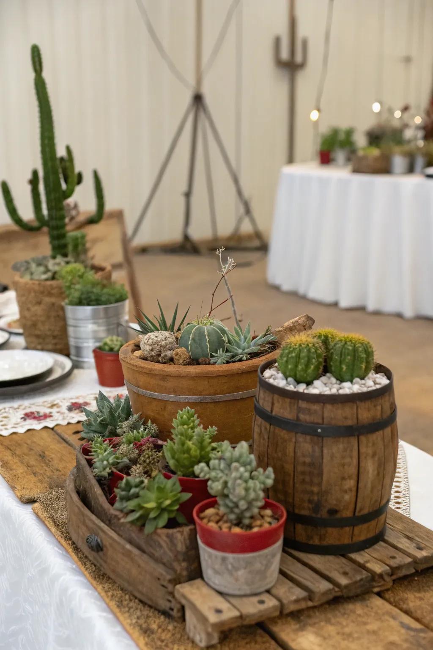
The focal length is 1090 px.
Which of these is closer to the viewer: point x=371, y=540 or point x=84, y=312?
Point x=371, y=540.
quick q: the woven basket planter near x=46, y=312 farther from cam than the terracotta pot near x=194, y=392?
Yep.
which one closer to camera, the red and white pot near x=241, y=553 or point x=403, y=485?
The red and white pot near x=241, y=553.
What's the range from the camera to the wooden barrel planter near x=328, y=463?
1.25 m.
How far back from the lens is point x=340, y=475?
1.26 m.
